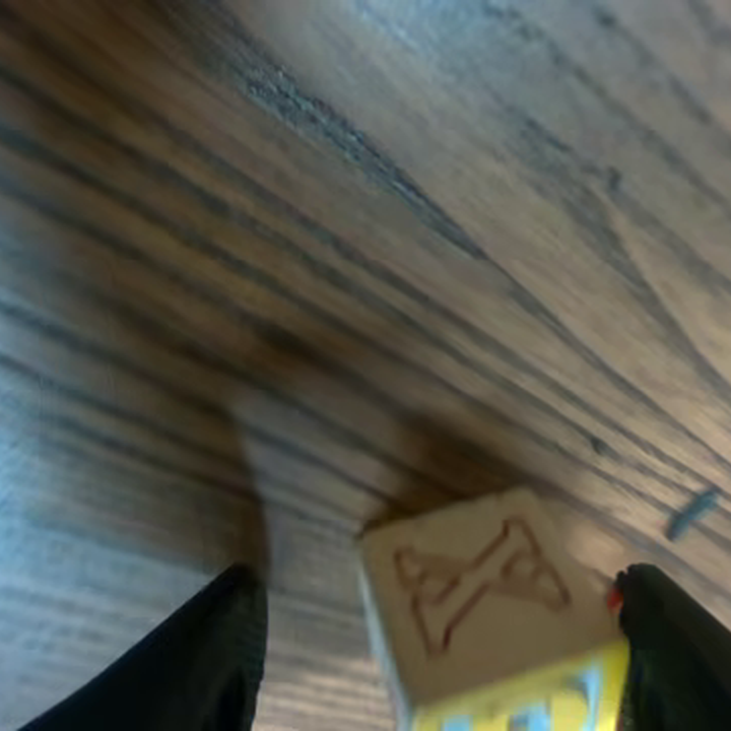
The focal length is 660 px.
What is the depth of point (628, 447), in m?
0.110
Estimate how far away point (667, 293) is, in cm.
9.5
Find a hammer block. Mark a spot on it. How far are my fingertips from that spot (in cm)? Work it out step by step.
Where the fingertips would meet: pixel (423, 600), depth ≈ 9.5 cm
Hammer block: pixel (498, 642), depth ≈ 8.0 cm
Forward = object depth − fingertip depth = 8.0 − 9.5 = -1.5 cm
Right of the fingertips ≈ 0.9 cm
Down from the fingertips ≈ 0.0 cm
Straight-line distance = √(forward² + right² + down²) = √((-1.5)² + 0.9² + 0.0²) = 1.7 cm
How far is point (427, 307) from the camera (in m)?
0.084
